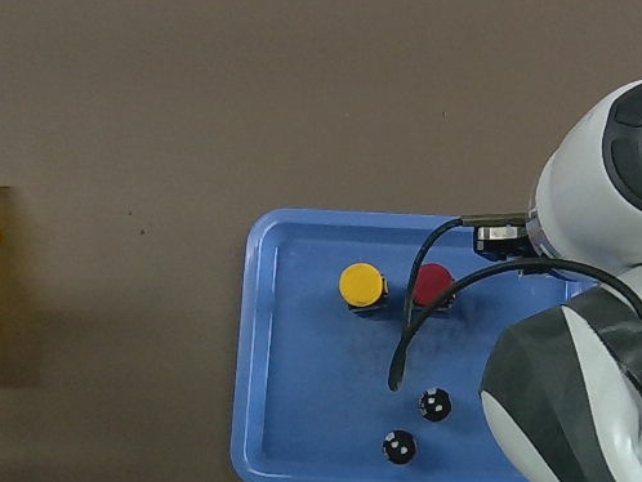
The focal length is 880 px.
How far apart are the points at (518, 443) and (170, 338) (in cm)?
50.7
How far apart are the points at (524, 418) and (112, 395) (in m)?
0.55
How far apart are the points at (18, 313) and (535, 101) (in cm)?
54.5
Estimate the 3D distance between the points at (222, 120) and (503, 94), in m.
0.28
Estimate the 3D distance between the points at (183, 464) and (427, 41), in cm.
48.0
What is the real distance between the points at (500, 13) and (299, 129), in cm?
23.4
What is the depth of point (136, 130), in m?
0.88
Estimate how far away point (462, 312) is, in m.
0.85
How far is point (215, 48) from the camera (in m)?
0.89
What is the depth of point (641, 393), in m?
0.42
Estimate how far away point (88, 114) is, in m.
0.88
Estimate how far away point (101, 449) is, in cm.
84.4
